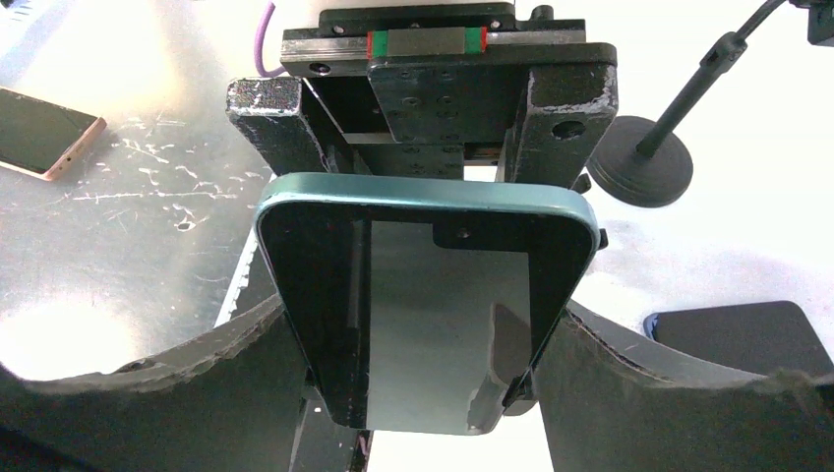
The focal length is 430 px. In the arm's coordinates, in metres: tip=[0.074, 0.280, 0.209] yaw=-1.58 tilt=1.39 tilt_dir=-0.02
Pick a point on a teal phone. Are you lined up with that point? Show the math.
Teal phone: at (400, 255)
Spot straight below the gripper: (406, 387)
Error right in the picture ≈ -0.007 m
Error up in the picture ≈ -0.016 m (measured in the arm's xy plane; from this camera angle, the point appears above the landing spot)
Picture right, in the arm's axes = (cos(yaw), sin(yaw)) = (cos(-1.58), sin(-1.58)) = (-0.009, -1.000)
Picture up, in the arm's axes = (-sin(yaw), cos(yaw)) = (1.000, -0.009)
Move = error right × picture right + error up × picture up = -0.007 × (-0.009, -1.000) + (-0.016) × (1.000, -0.009) = (-0.016, 0.007) m
New position = tip + move = (0.074, 0.280) + (-0.016, 0.007) = (0.058, 0.287) m
Length of the move = √((-0.016)² + 0.007²) = 0.017 m
Lined up (within 0.02 m)? 0.017 < 0.02, so yes
